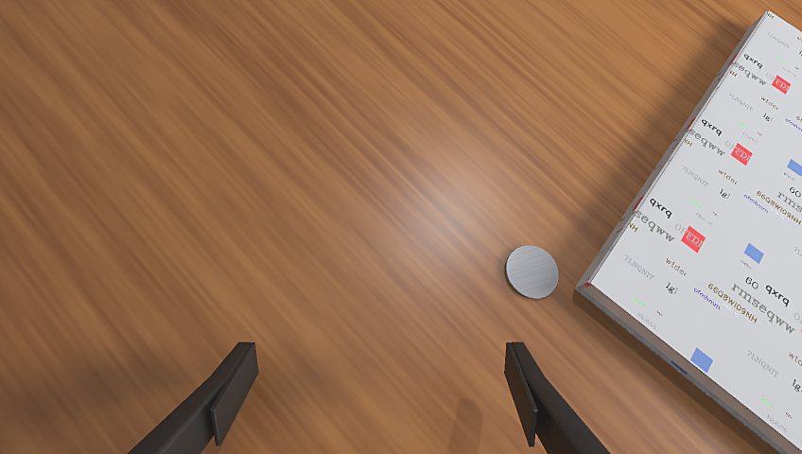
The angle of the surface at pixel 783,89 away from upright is 90 degrees.
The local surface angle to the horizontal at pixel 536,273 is 0 degrees.
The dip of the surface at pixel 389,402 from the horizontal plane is 0 degrees.
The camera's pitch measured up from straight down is 23 degrees.
